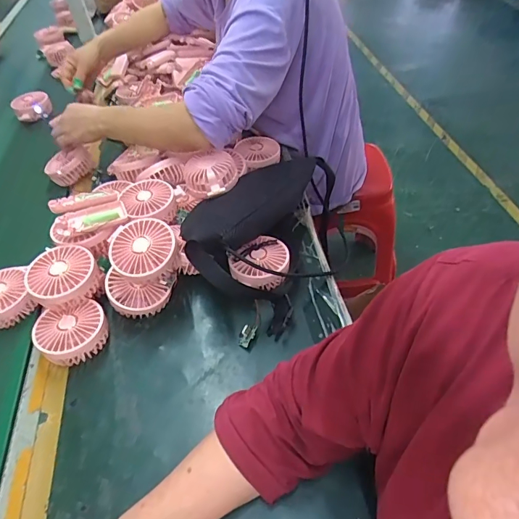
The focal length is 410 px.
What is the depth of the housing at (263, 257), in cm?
61.4
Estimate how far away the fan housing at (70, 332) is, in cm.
54.4
